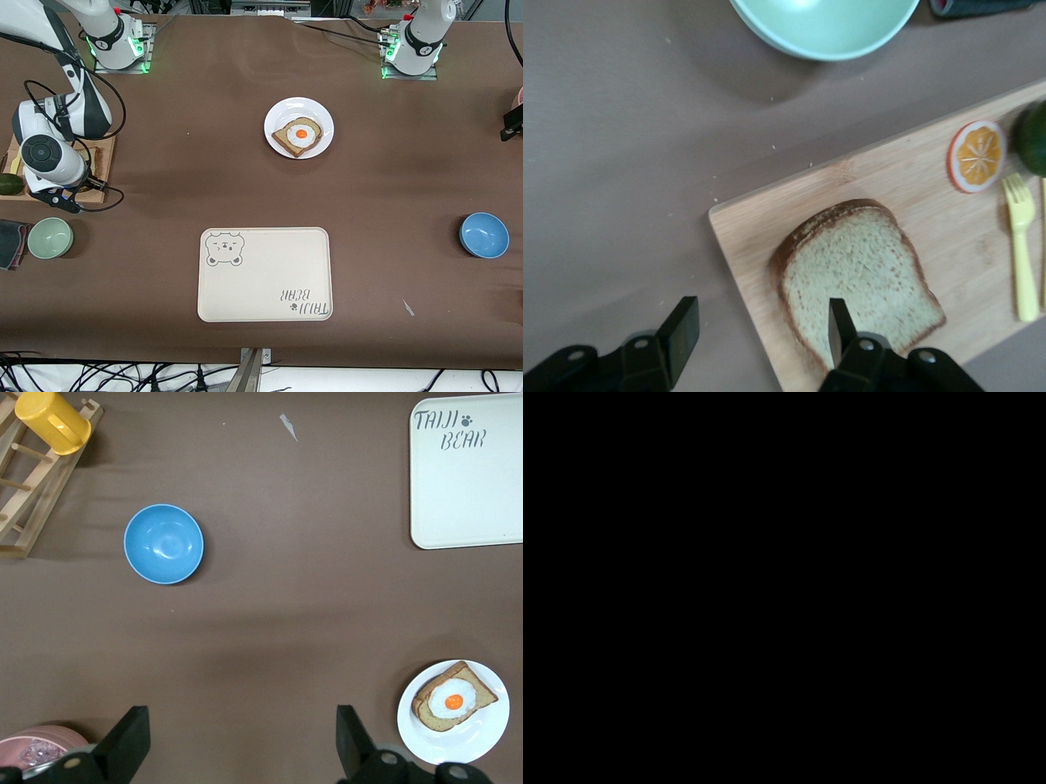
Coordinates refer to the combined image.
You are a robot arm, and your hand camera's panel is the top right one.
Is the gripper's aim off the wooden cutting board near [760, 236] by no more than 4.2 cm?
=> yep
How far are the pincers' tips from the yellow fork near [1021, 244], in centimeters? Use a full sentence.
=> The distance separating the yellow fork near [1021, 244] from the fingertips is 26.1 cm.
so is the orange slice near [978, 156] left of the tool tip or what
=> nope
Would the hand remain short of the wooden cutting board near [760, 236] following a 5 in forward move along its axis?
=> nope
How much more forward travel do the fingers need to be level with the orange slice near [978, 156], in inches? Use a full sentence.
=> Projected onto the approach axis, the distance from the fingertips to the orange slice near [978, 156] comes to 3.9 in.
